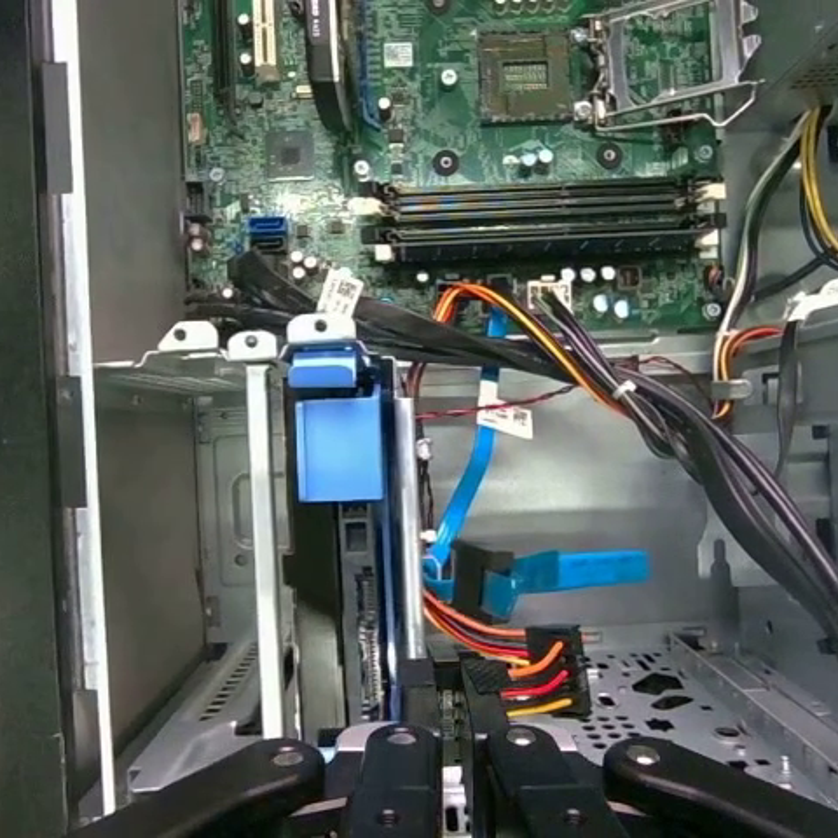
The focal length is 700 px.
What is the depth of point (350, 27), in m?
0.258
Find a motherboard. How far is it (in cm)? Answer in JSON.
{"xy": [414, 144], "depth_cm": 31.7}
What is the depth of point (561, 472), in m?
0.335
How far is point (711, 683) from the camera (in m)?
0.272
